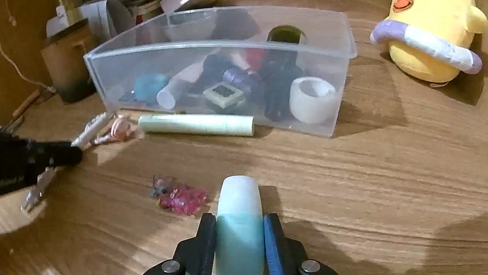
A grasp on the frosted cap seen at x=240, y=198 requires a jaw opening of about 2 cm.
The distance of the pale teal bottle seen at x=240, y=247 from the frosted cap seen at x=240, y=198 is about 3 cm.
